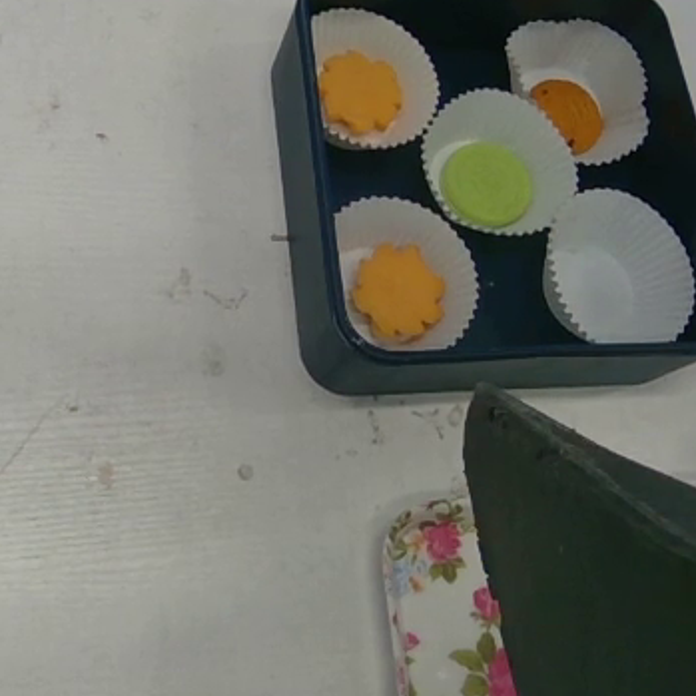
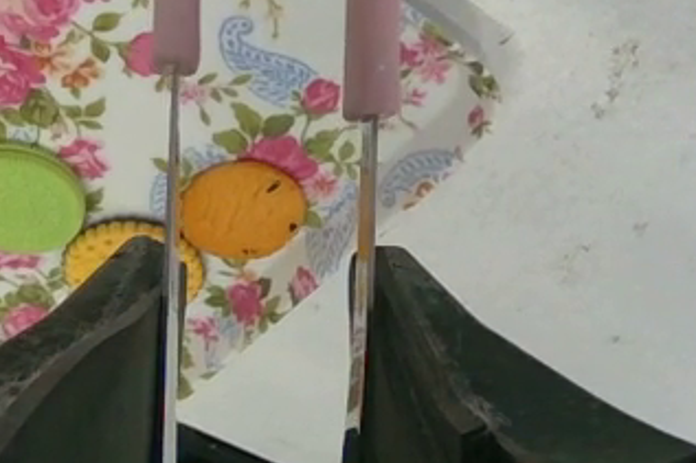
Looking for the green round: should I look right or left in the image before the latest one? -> Right.
